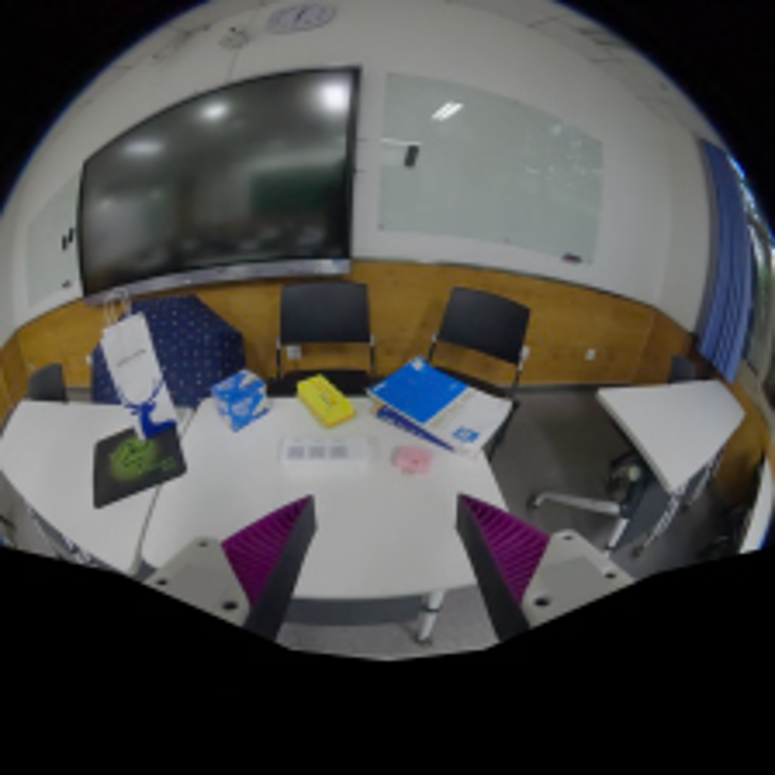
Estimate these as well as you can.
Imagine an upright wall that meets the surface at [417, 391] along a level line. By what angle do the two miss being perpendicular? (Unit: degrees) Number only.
4
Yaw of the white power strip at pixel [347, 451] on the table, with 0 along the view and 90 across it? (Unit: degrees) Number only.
82
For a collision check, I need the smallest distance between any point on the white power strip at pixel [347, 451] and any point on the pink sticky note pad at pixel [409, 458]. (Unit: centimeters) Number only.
5.1
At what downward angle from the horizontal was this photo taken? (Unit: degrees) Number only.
34
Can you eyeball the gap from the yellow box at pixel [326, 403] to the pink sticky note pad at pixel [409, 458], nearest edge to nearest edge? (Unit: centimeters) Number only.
13.5
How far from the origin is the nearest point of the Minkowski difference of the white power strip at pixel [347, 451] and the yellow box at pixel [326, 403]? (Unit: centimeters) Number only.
6.4
